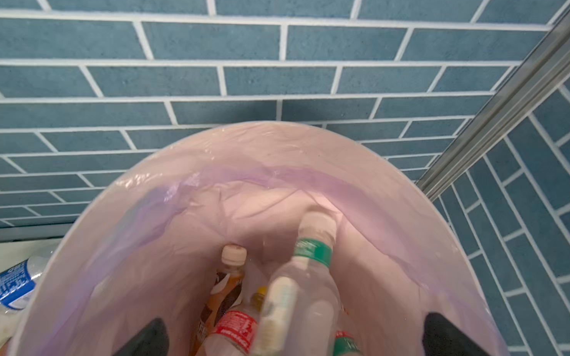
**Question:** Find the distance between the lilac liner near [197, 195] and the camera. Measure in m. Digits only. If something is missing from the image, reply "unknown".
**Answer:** 0.240

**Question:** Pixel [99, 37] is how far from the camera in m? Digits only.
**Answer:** 0.236

